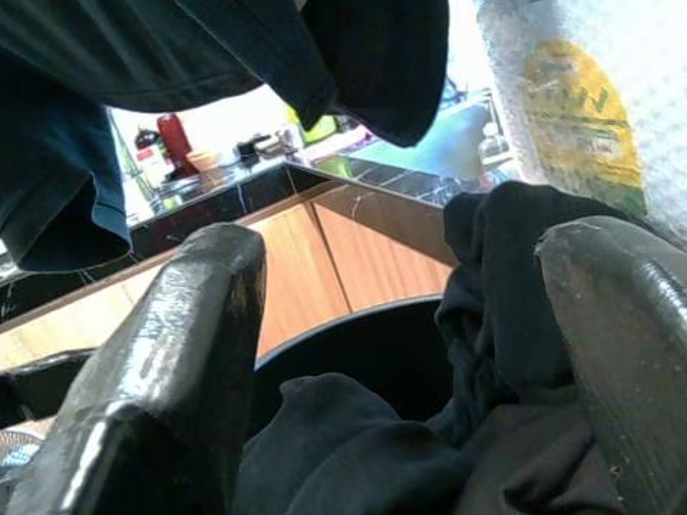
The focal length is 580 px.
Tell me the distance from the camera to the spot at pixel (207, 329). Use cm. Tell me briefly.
Estimated at 6.4 centimeters.
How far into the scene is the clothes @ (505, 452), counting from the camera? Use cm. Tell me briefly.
It's roughly 20.6 centimeters from the lens.
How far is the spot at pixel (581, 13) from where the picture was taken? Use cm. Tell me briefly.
Its depth is about 26.5 centimeters.
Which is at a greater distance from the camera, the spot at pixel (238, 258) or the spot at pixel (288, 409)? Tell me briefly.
The spot at pixel (288, 409) is more distant.
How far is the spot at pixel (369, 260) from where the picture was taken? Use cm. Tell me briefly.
I'd estimate 118.4 centimeters.
